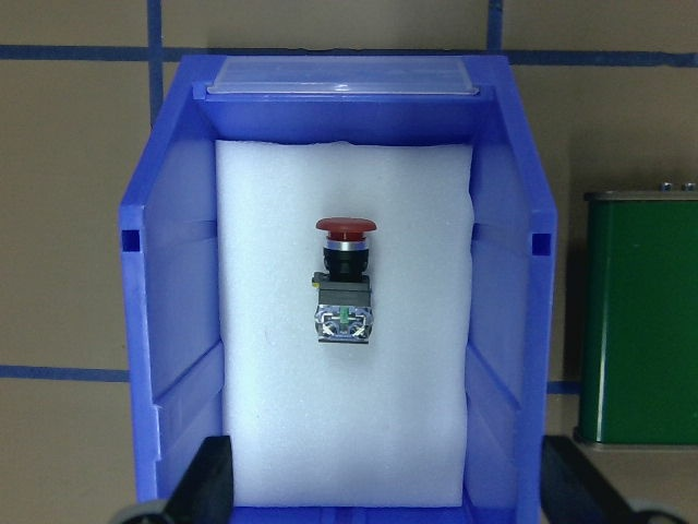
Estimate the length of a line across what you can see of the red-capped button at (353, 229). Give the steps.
Real span: about 3.3 cm
Opposite edges: (321, 229), (374, 229)
Span in pixels = 374 - 321 = 53 px
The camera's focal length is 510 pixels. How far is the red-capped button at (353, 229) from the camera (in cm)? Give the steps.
Distance from the camera = focal length * real span / span in pixels = 510 * 3.3 / 53 = 31.8 cm
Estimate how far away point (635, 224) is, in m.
0.299
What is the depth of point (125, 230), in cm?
23.6
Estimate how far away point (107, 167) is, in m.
0.370
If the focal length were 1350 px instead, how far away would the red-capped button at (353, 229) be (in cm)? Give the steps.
Distance from the camera = focal length * real span / span in pixels = 1350 * 3.3 / 53 = 84.1 cm
